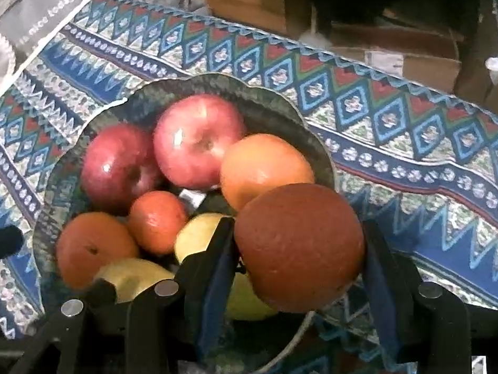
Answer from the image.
Query: Teleop here, how wide is the reddish-brown round fruit at (298, 237) so I can set the jaws?
(1) 0.020 meters
(2) 0.078 meters
(3) 0.155 meters
(4) 0.039 meters
Result: 4
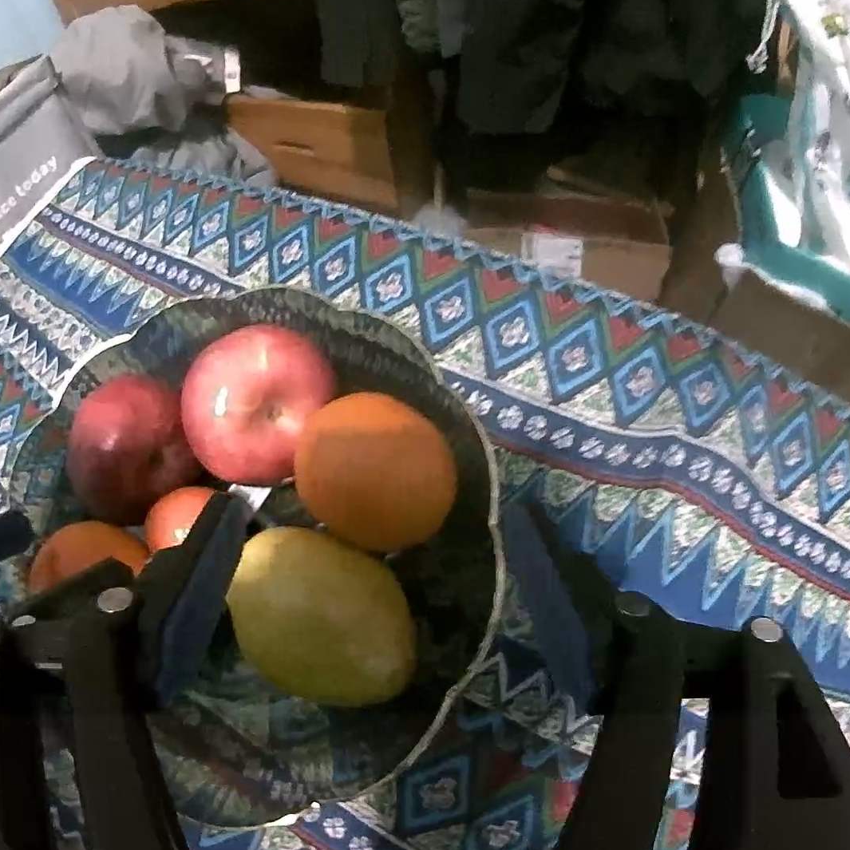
Query: Teleop here, how wide is the orange-red fruit at (373, 464) so I can set the jaws?
(1) 0.084 meters
(2) 0.043 meters
(3) 0.060 meters
(4) 0.031 meters
Result: 3
